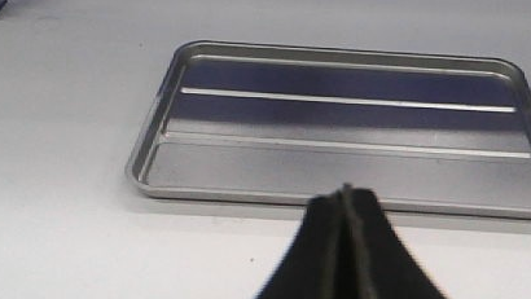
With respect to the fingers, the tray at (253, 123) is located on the left.
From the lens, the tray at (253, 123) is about three hundred eighty-six millimetres away.
